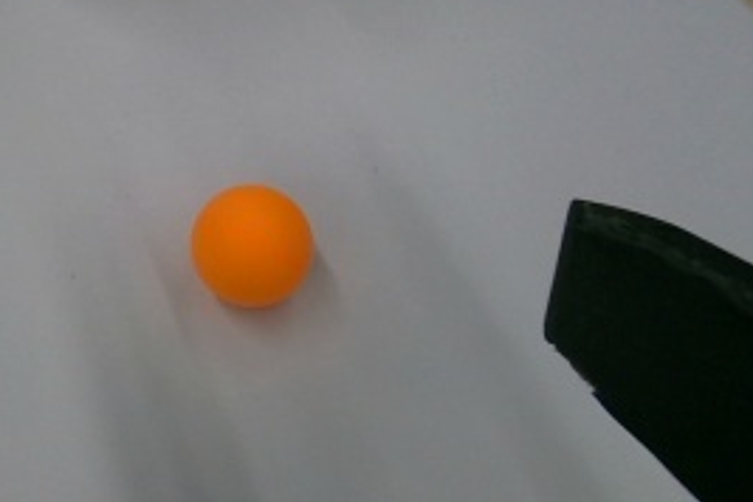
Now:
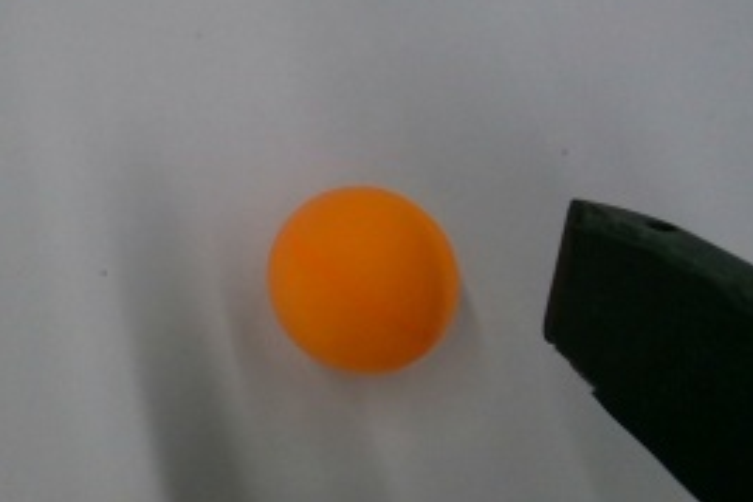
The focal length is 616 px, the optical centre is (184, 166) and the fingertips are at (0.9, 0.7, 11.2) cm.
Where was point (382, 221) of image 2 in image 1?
[264, 203]
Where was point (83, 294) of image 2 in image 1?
[57, 292]
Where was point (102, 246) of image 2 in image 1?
[68, 257]
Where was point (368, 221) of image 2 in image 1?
[255, 204]
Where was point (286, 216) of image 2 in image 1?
[199, 211]
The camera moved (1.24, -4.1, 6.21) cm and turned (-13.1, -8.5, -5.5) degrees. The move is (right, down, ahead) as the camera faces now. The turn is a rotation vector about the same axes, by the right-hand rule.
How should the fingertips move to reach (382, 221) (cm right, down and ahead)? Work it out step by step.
In image 1: (264, 203)
Lens distortion: small
Without the rotation = (264, 203) rotated by (13.1, 8.5, 5.5) degrees = (364, 72)
Parallax in y = 72 − 221 = -149 px
Pixels from centre = 72 − 166 = -94 px
Depth = (focal length × move down − pixels from centre × move ahead) / parallax = (616 × (-4.1) − (-94) × 6.21) / (-149) = (-2525.6 − (-583.74)) / (-149) = -1941.86 / (-149) = 13.0 cm
Right of the camera = (x − centre x) × depth / focal length = (382 − 184) × 13.0 / 616 = 4.2 cm
Down from the camera = (y − centre y) × depth / focal length = (221 − 166) × 13.0 / 616 = 1.2 cm
Offset = (right, down, depth) − fingertips = (4.2, 1.2, 13.0) − (0.9, 0.7, 11.2) = (3.3, 0.5, 1.8) cm
Between the fingers? no
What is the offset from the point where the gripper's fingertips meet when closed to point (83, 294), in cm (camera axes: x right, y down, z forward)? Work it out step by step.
In image 1: (57, 292)
Lens distortion: small
Without the rotation = (57, 292) rotated by (13.1, 8.5, 5.5) degrees = (147, 140)
Parallax in y = 140 − 294 = -154 px
Pixels from centre = 140 − 166 = -26 px
Depth = (focal length × move down − pixels from centre × move ahead) / parallax = (616 × (-4.1) − (-26) × 6.21) / (-154) = (-2525.6 − (-161.46)) / (-154) = -2364.14 / (-154) = 15.4 cm
Right of the camera = (x − centre x) × depth / focal length = (83 − 184) × 15.4 / 616 = -2.5 cm
Down from the camera = (y − centre y) × depth / focal length = (294 − 166) × 15.4 / 616 = 3.2 cm
Offset = (right, down, depth) − fingertips = (-2.5, 3.2, 15.4) − (0.9, 0.7, 11.2) = (-3.4, 2.5, 4.2) cm
Between the fingers? no
